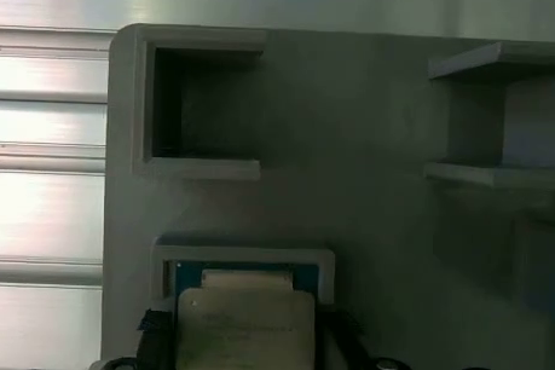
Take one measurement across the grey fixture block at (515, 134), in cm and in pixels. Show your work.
True size: about 3.9 cm
Edges: (515, 188), (517, 43)
Size in the image = sqrt((517 - 515)^2 + (188 - 43)^2) = 145 px
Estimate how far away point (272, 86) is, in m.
0.16
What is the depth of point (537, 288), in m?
0.16
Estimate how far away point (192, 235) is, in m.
0.16
